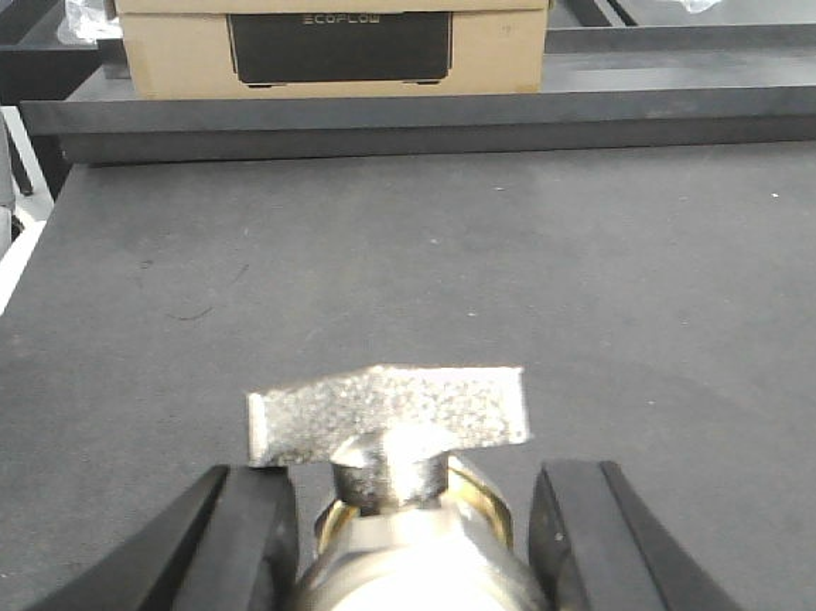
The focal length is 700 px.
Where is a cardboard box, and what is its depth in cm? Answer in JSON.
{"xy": [334, 50], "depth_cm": 78.6}
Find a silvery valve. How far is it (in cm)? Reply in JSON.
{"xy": [416, 587], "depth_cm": 8.7}
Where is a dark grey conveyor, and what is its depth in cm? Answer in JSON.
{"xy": [631, 311], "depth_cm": 65.7}
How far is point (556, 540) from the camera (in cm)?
9.2
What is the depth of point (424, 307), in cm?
65.4
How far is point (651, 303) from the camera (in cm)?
66.7
